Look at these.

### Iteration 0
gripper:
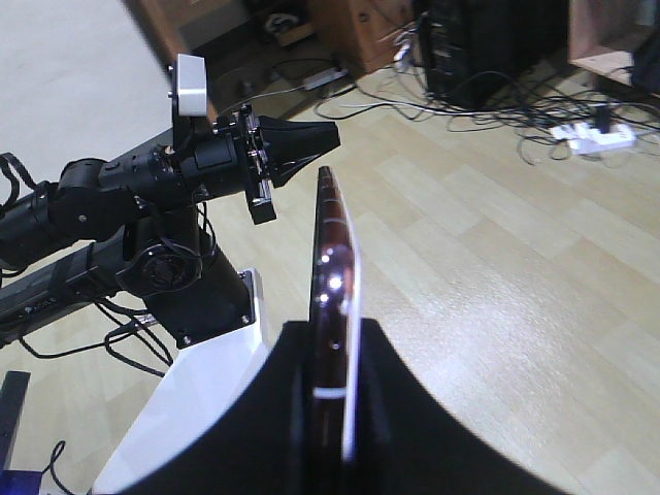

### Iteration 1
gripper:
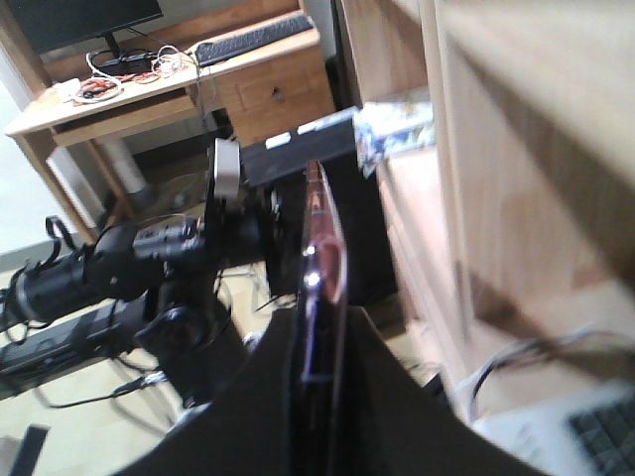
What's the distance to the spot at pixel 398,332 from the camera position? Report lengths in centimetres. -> 152 centimeters
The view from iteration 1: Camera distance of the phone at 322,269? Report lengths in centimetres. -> 10 centimeters
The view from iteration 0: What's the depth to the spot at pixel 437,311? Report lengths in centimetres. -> 140 centimeters
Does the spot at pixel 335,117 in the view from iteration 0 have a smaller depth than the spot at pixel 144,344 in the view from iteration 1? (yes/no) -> no
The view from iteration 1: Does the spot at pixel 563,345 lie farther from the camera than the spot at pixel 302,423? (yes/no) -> yes
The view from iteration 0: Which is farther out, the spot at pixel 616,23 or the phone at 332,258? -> the spot at pixel 616,23
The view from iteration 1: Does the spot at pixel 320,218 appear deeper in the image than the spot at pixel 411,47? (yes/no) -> no
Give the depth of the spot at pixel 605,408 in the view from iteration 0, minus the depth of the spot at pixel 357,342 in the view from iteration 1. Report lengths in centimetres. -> 101 centimeters
